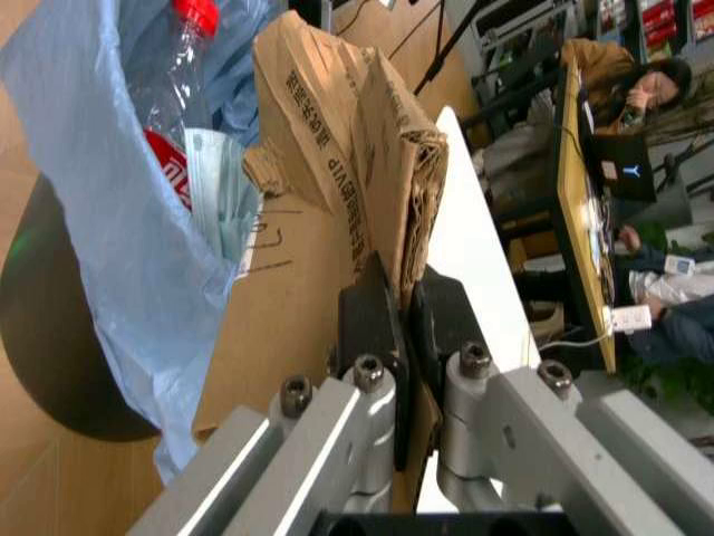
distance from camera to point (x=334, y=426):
6.8 cm.
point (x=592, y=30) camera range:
262.2 cm.
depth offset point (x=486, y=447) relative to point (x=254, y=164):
-10.7 cm.
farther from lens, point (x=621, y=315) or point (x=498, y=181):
Point (x=498, y=181).
